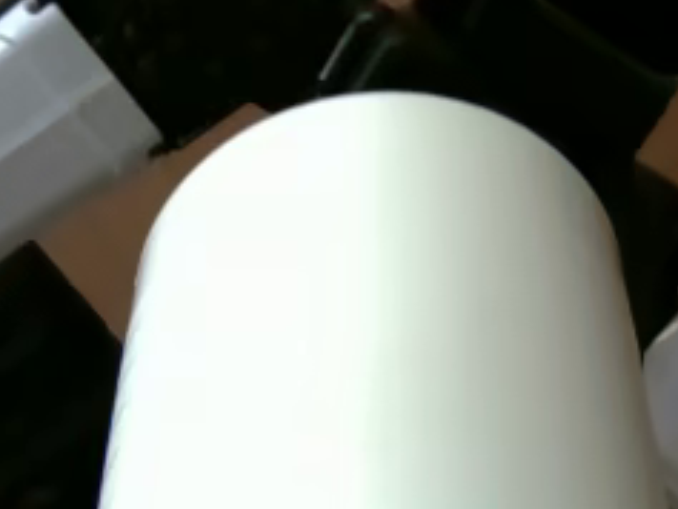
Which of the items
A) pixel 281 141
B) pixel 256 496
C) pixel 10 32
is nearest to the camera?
pixel 256 496

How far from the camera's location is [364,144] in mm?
108

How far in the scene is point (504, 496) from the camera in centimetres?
8.1

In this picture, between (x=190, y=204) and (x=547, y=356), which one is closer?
(x=547, y=356)

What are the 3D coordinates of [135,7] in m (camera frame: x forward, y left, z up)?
(0.255, 0.054, 0.066)

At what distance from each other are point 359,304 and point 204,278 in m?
0.021

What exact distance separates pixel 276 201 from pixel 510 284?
28 millimetres

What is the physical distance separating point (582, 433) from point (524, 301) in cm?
1.5

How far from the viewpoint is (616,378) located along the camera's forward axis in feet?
0.330

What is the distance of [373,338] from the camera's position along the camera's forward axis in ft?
0.295

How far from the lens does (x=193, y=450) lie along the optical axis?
8.9cm

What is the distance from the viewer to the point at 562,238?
10.8 cm

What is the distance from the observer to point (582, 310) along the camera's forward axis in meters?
0.103

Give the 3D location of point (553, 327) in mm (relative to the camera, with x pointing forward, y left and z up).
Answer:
(97, -23, -8)

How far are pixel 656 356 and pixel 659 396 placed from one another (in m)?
0.050

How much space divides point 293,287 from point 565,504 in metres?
0.034

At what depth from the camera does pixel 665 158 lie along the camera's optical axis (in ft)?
3.333

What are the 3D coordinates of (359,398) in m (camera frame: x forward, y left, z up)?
(0.086, -0.002, -0.014)

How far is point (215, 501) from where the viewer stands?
3.30 inches

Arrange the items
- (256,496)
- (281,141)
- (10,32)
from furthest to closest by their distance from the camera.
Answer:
(10,32) → (281,141) → (256,496)

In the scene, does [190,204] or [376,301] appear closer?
[376,301]

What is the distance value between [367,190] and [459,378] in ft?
0.084
